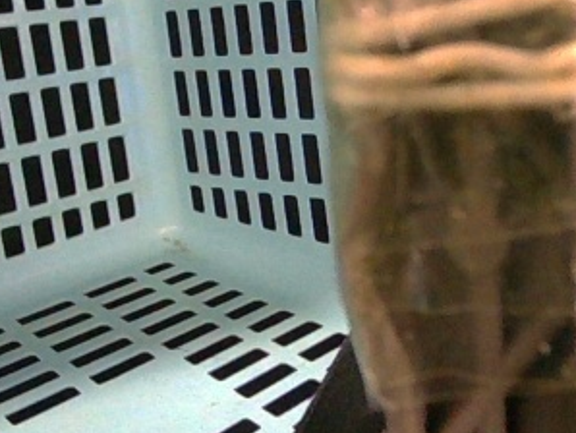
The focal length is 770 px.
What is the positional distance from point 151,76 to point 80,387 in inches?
5.62

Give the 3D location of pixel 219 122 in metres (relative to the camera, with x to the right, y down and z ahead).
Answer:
(-0.029, -0.041, 0.338)

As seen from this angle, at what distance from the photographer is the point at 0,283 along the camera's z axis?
1.114 feet

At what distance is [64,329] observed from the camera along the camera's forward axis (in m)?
0.320

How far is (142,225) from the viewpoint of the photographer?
37.4cm

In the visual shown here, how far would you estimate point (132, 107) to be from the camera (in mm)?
359

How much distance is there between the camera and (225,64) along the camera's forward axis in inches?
12.70

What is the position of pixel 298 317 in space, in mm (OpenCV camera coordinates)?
(5, 39, 309)

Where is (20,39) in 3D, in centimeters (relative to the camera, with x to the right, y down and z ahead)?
(-10.9, -7.3, 32.1)

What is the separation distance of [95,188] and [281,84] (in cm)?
11.1

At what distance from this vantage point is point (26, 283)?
0.344 meters

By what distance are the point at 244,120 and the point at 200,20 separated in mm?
47

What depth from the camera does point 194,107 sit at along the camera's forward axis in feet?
1.139

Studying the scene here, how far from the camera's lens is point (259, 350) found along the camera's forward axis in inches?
11.76

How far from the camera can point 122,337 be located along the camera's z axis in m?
0.313
